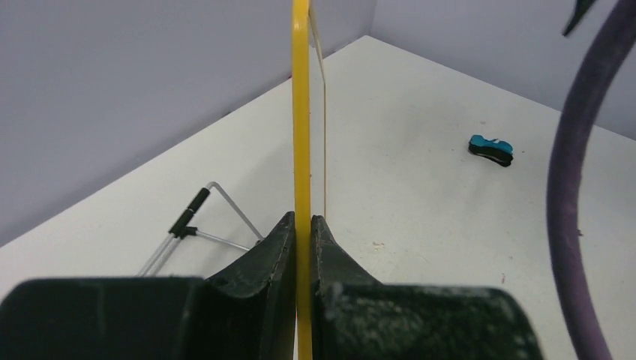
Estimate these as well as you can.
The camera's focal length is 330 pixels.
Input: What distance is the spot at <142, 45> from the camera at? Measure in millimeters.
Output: 406 mm from the camera.
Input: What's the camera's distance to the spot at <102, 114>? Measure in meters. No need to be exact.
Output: Roughly 0.41 m.
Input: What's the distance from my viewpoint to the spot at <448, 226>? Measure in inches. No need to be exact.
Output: I'd estimate 18 in.
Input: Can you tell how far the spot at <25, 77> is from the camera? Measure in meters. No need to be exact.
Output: It's 0.33 m away.
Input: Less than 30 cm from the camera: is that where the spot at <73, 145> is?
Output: no
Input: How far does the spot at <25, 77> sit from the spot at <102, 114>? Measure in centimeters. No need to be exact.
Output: Best guess: 9 cm.
